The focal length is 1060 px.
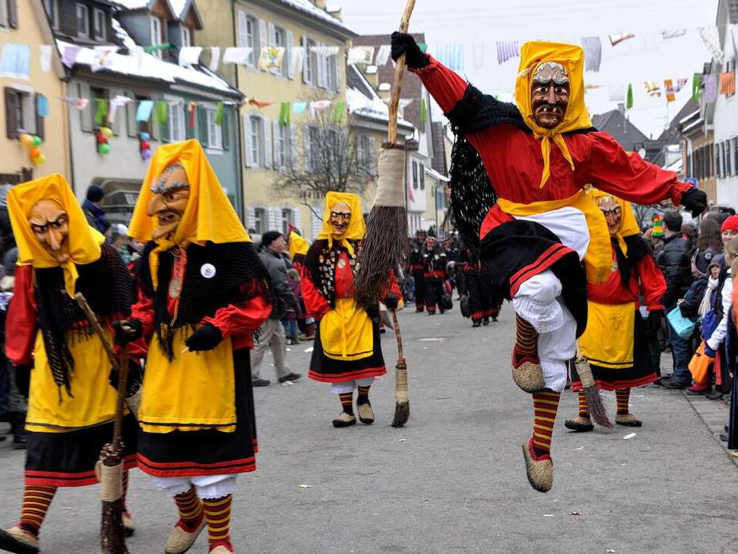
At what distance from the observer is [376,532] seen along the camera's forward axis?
19.2 feet

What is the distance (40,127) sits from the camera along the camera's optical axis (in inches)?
992

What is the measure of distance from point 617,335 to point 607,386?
445mm

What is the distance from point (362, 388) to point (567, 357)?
473 cm

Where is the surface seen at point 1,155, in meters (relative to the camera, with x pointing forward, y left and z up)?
(23.63, 8.20, 2.71)

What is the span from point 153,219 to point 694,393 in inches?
300

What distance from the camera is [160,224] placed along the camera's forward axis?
17.3 feet

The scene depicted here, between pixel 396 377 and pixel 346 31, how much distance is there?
35.4 meters

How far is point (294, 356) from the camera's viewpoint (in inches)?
645

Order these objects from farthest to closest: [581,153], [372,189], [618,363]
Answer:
[372,189]
[618,363]
[581,153]

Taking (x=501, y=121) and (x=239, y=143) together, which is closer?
(x=501, y=121)

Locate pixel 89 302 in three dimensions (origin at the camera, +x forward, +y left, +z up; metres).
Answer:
(5.99, 1.58, -0.15)

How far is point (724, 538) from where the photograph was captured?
18.5 ft

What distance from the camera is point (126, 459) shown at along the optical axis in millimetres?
5860

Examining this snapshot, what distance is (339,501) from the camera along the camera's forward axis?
662 cm

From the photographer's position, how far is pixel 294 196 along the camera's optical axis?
38.3 meters

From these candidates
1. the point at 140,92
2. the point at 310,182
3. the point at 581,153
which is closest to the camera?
the point at 581,153

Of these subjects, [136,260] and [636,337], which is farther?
[636,337]

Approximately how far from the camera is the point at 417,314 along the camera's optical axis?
2592 cm

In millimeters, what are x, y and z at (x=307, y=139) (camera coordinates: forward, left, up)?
(35504, 2075, 4611)

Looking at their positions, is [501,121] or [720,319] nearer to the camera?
[501,121]

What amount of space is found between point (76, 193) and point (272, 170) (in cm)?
1221

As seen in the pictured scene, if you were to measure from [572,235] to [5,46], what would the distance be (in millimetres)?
17083
